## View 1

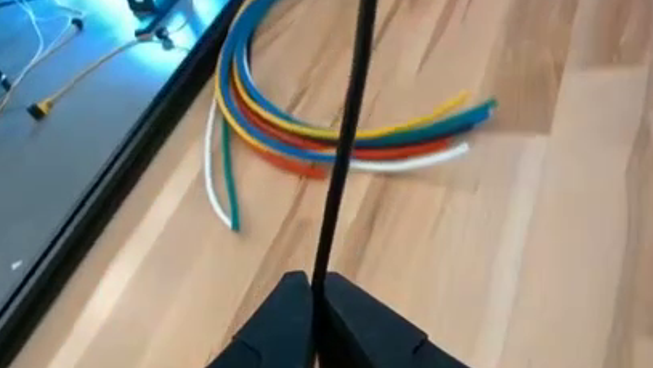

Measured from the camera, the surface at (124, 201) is 14.5 inches away.
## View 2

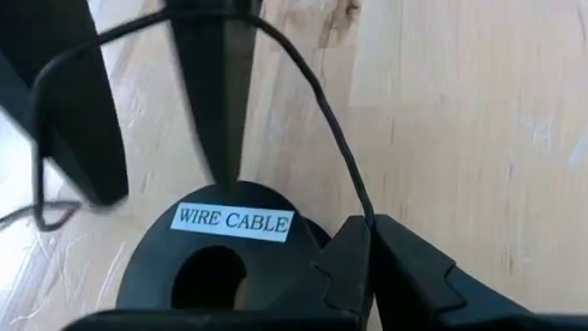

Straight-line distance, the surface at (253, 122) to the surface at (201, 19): 3.8 inches.
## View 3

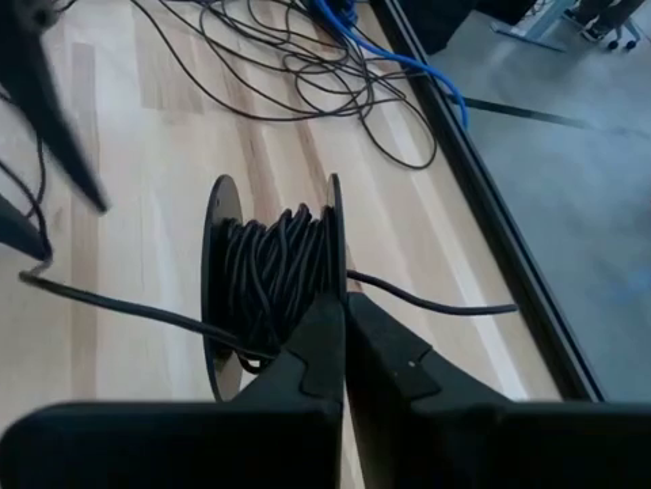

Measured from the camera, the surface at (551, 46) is 124.0 inches away.
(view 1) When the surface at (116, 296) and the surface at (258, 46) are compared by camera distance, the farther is the surface at (258, 46).
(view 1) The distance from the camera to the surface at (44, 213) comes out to 74.1 inches.
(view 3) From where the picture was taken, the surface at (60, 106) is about 5.4 inches away.
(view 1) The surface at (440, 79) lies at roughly 14.0 inches from the camera.
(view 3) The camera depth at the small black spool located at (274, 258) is 4.9 inches.
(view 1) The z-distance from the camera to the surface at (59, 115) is 94.5 inches.
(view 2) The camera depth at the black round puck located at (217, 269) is 5.2 inches.
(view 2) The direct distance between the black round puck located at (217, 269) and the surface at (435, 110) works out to 3.9 inches.
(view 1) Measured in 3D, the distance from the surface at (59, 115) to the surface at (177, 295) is 97.0 inches.
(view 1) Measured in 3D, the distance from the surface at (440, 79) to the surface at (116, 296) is 9.9 inches.
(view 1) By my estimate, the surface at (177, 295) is 11.6 inches from the camera.
